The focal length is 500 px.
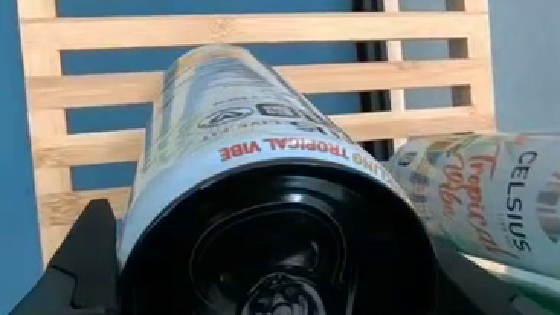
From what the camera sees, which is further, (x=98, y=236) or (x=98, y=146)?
(x=98, y=146)

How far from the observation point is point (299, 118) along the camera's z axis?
3.74 inches

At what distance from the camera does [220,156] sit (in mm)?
79

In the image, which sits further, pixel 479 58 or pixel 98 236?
pixel 479 58

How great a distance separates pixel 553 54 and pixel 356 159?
1.724 metres

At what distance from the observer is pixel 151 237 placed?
77mm

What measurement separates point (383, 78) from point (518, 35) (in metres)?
1.447

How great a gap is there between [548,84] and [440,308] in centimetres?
169.0

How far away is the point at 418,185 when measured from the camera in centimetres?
24.3

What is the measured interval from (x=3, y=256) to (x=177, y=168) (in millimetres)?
343

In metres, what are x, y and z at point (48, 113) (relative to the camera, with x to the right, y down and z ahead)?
(-0.108, -0.020, 0.223)

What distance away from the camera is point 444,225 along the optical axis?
22.7cm

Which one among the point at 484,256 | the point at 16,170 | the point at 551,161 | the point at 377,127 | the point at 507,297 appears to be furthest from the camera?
the point at 16,170

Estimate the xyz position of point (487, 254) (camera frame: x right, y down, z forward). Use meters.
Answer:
(0.085, 0.040, 0.207)

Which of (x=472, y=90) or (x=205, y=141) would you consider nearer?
(x=205, y=141)

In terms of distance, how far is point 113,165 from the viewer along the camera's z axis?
0.242 metres

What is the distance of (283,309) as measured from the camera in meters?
0.081

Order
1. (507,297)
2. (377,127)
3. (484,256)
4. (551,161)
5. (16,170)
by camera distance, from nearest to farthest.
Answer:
(507,297)
(551,161)
(484,256)
(377,127)
(16,170)

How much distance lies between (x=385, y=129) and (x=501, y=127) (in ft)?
4.430

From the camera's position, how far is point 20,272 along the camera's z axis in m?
0.360

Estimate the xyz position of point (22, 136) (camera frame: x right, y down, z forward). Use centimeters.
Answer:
(-19.7, -1.6, 36.5)

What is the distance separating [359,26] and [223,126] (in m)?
0.199

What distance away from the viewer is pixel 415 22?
282mm
